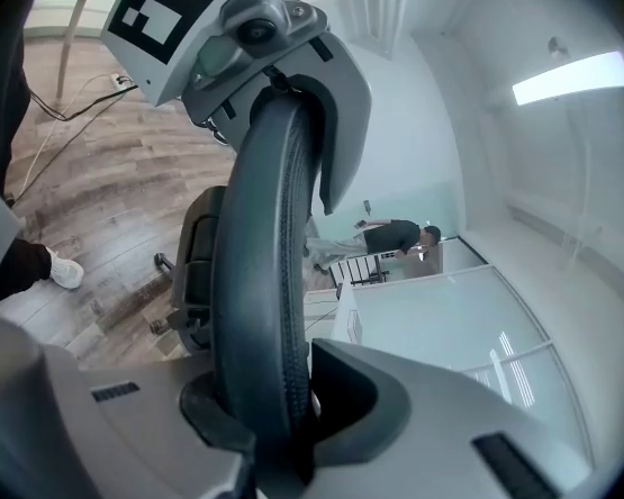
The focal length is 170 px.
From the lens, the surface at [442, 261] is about 7.5ft away.
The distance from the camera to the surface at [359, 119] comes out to 0.2ft.
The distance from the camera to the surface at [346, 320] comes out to 3.5ft.
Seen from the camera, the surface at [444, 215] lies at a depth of 7.0ft.
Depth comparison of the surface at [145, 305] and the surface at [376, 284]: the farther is the surface at [376, 284].
